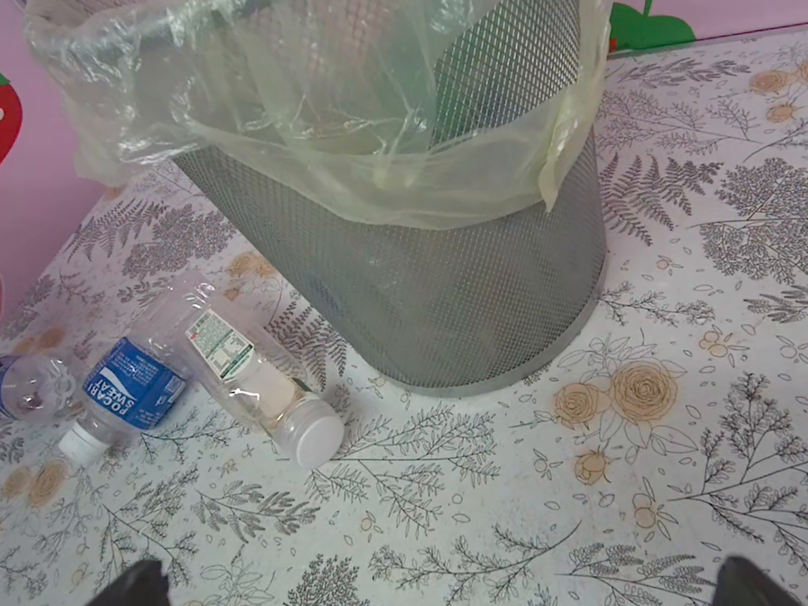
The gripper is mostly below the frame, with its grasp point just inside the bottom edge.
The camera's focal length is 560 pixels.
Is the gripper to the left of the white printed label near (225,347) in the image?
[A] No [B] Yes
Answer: [A] No
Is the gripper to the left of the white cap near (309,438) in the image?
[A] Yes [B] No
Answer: [B] No
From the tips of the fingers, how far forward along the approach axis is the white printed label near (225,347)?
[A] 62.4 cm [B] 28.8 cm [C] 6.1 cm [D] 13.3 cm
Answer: [B] 28.8 cm
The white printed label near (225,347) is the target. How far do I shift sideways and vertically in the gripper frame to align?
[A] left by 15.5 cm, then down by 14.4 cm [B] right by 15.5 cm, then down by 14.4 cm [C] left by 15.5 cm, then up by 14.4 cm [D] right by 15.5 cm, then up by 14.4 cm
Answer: [A] left by 15.5 cm, then down by 14.4 cm
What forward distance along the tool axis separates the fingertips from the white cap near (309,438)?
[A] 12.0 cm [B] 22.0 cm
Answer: [B] 22.0 cm
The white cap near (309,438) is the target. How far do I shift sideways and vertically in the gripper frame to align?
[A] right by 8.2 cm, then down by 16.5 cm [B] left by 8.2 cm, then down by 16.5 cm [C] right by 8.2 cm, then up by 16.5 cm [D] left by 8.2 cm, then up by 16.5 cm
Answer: [B] left by 8.2 cm, then down by 16.5 cm
